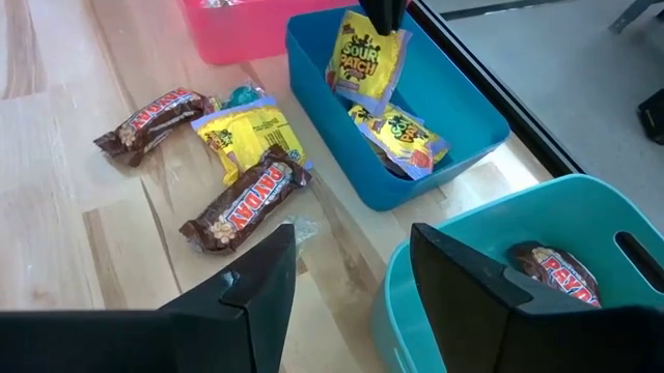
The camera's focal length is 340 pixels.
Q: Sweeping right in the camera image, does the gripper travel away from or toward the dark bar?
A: toward
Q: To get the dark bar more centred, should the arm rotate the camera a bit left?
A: no
